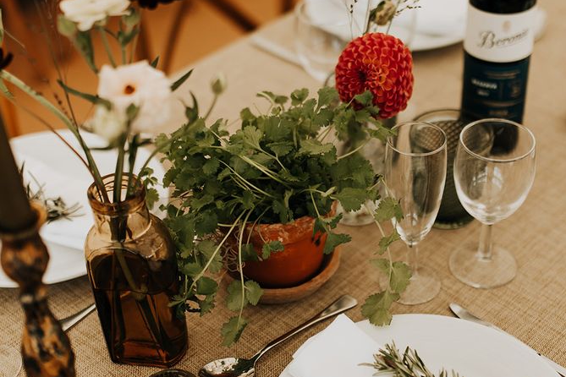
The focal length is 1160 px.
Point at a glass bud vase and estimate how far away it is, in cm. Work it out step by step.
Location: (134, 280)
Edge pixels: (111, 175), (153, 366)
Apparent size = √((153 - 111)² + (366 - 175)²) = 196 px
Real size ≈ 16.0 cm
Depth = focal length × real size / apparent size = 1160 × 16.0 / 196 = 94.7 cm
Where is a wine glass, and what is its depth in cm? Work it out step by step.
Location: (416, 195)
Edge pixels: (414, 122), (418, 302)
Apparent size = √((418 - 414)² + (302 - 122)²) = 180 px
Real size ≈ 15.6 cm
Depth = focal length × real size / apparent size = 1160 × 15.6 / 180 = 100.5 cm
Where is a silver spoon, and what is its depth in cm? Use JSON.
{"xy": [246, 366], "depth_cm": 98.7}
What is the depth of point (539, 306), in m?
1.054
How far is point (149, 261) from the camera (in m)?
0.941
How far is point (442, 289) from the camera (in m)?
1.074
